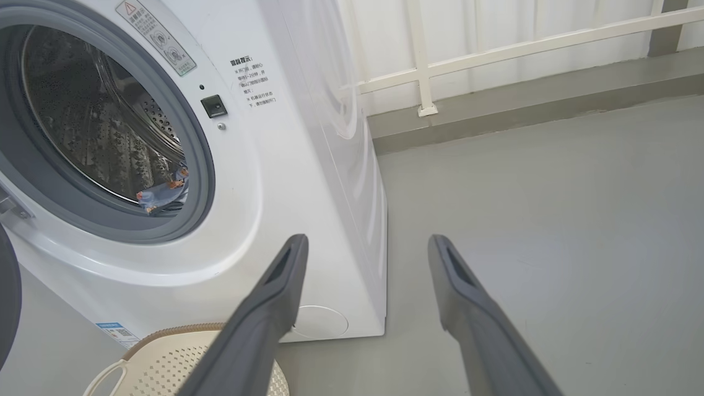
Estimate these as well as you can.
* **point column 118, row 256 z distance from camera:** 48 centimeters.
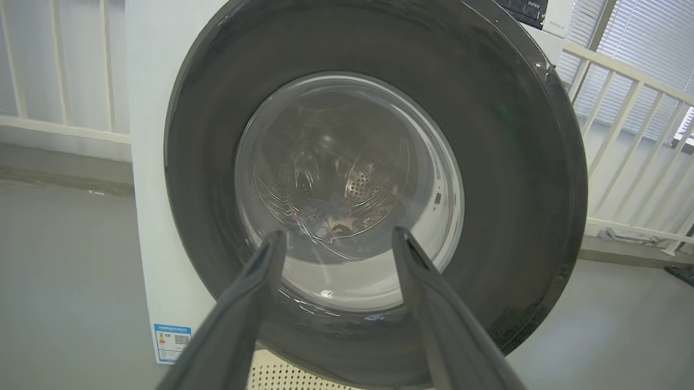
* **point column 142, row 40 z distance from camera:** 30 centimeters.
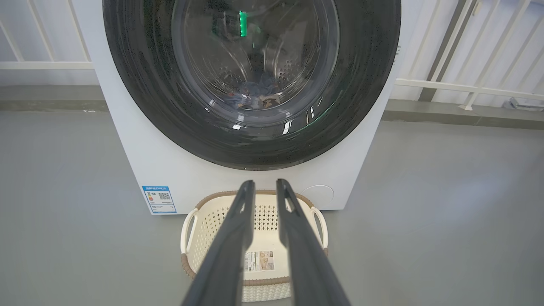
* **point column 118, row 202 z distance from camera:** 63 centimeters.
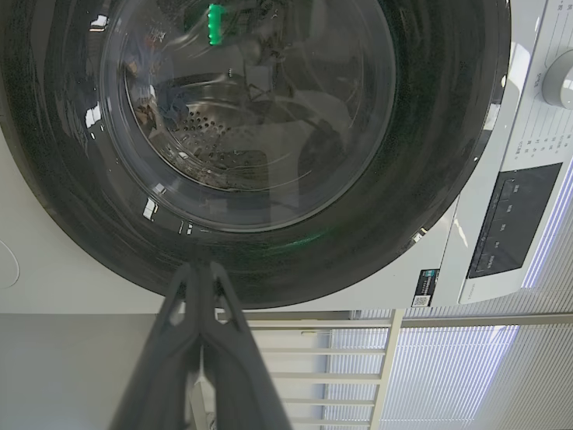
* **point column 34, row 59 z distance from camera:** 30 centimeters.
